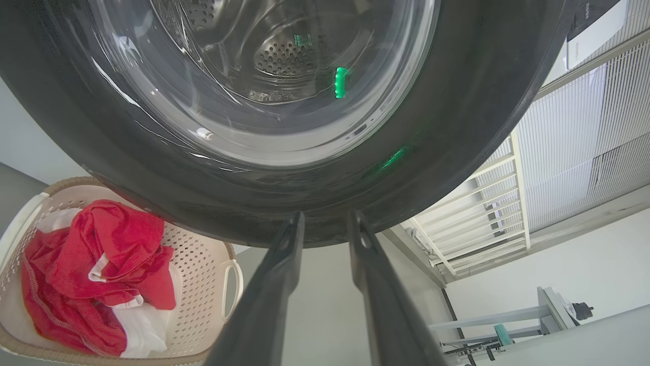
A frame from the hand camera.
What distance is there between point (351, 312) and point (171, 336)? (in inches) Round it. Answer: That's roughly 28 in.
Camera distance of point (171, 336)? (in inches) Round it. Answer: It's 17 in away.
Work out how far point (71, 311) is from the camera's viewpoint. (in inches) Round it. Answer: Point (71, 311) sits about 12 in away.
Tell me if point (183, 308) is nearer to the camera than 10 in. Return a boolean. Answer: False
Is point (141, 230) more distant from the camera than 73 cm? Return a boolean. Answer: False
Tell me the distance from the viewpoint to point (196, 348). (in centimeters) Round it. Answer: Looks like 38 cm.
